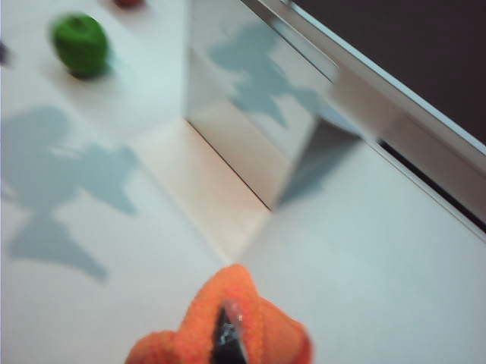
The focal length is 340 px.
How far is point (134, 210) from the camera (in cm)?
44.5
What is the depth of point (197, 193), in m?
0.471
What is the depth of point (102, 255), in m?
0.410
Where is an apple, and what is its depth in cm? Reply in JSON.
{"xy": [80, 45], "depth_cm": 48.6}
